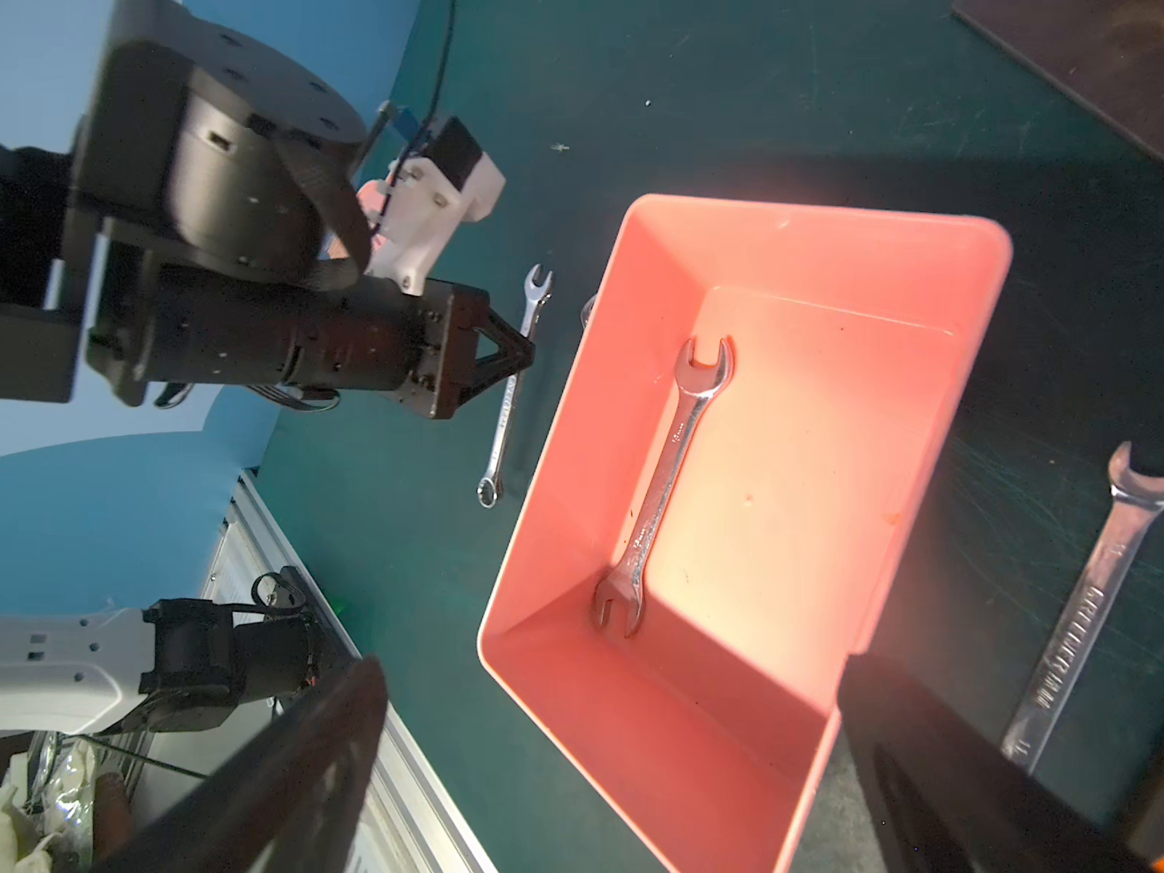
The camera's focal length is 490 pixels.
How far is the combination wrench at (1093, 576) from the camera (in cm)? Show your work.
Physical span ≈ 10.6 cm
Edges: (1004, 733), (1151, 476)
Span in pixels = sqrt((1151 - 1004)^2 + (733 - 476)^2) = 296 px
Distance = focal length * physical span / span in pixels = 490 * 10.6 / 296 = 17.5 cm
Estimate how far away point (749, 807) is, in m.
0.210
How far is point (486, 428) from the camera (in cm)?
40.1
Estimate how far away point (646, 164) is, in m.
0.355
